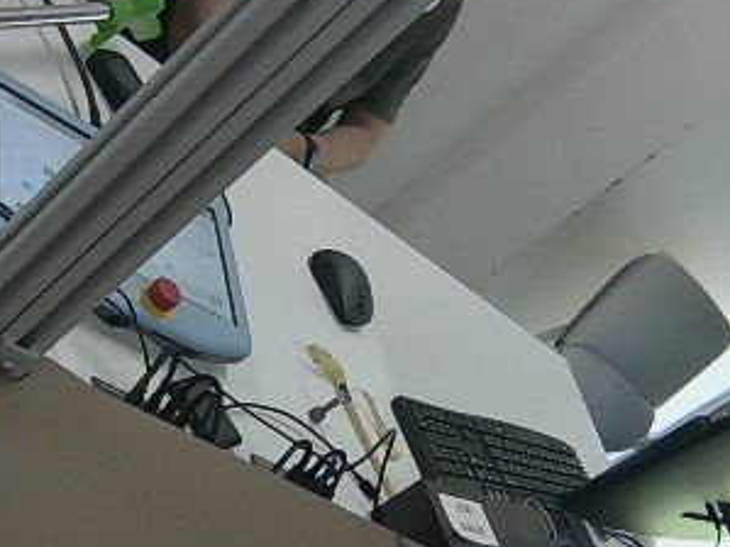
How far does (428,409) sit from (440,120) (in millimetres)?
1516

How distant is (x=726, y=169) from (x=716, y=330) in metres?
0.338

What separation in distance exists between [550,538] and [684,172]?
1.402 meters

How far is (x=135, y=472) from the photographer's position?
27.09 inches

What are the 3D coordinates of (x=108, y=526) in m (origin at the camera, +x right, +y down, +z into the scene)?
(-0.148, 0.146, 0.637)

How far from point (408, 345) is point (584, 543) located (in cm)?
31.7

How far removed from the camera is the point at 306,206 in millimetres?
1444

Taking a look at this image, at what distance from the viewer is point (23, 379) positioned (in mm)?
655

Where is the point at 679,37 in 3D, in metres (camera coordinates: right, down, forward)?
(0.644, -0.480, 2.487)

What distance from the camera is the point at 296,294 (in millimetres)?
1265

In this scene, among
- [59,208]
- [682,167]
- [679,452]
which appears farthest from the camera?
[682,167]

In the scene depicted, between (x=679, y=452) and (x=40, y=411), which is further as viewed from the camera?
(x=679, y=452)

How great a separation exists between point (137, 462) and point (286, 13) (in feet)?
1.012

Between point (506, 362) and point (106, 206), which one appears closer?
point (106, 206)

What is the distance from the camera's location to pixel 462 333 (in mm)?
1603

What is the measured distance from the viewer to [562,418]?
171.2 centimetres

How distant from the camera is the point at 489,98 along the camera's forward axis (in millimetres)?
2702

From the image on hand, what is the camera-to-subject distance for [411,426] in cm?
126.4

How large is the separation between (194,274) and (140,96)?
0.507m

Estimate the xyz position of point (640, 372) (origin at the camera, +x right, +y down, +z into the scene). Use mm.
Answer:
(601, 220, 2548)

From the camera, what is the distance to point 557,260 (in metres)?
2.571

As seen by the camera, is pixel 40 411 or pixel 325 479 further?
pixel 325 479

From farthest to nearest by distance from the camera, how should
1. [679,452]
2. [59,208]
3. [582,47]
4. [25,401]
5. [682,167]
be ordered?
[582,47]
[682,167]
[679,452]
[25,401]
[59,208]
